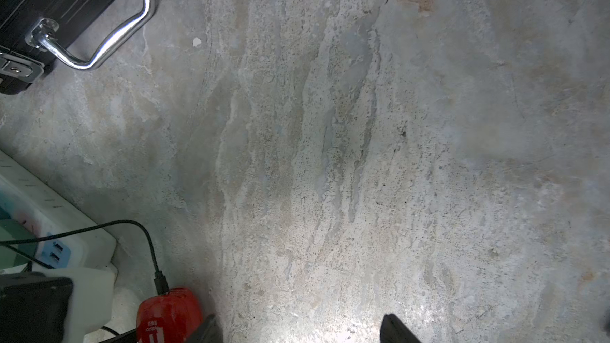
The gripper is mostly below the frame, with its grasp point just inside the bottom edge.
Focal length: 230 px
* **jaw tip to the white power strip at pixel x=34, y=207 distance (metres):** 0.285
